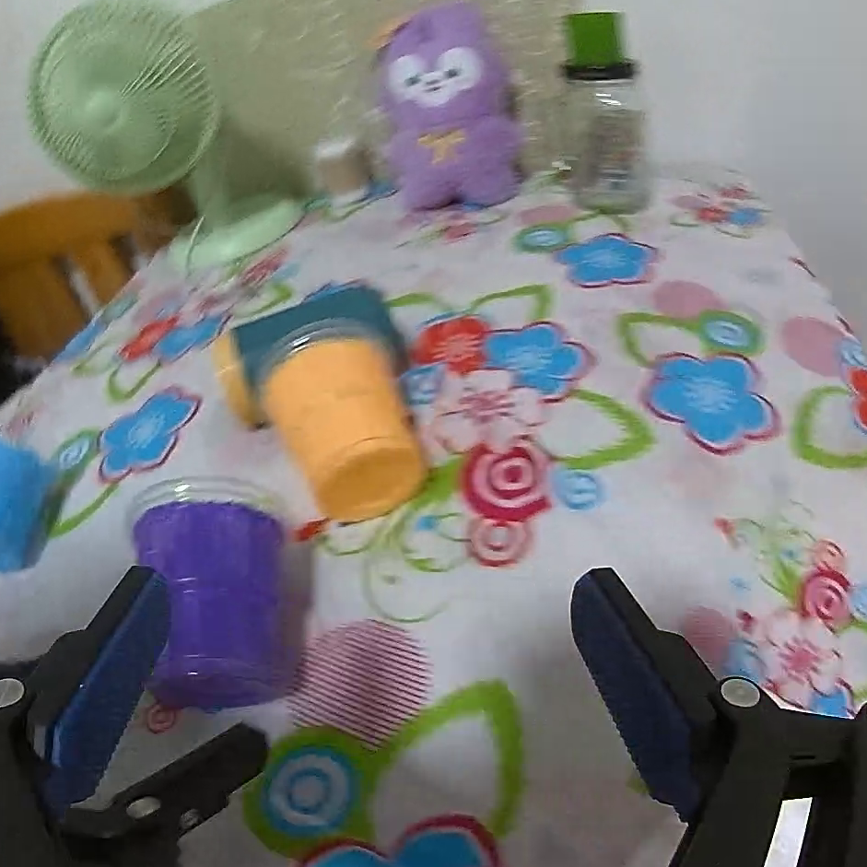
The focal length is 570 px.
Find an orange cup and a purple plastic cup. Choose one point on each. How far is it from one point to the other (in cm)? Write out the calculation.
Orange cup: at (326, 387), depth ≈ 26.6 cm
Purple plastic cup: at (214, 537), depth ≈ 21.2 cm
Offset across the image ≈ 7.3 cm
Depth offset = 26.6 - 21.2 = 5.4 cm
Straight-line distance = sqrt(offset across the image^2 + depth offset^2) = sqrt(7.3^2 + 5.4^2) = 9.1 cm
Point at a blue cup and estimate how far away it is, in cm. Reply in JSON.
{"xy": [4, 479], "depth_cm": 30.8}
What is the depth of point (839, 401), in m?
0.244
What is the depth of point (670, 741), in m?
0.067
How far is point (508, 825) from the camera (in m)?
0.156
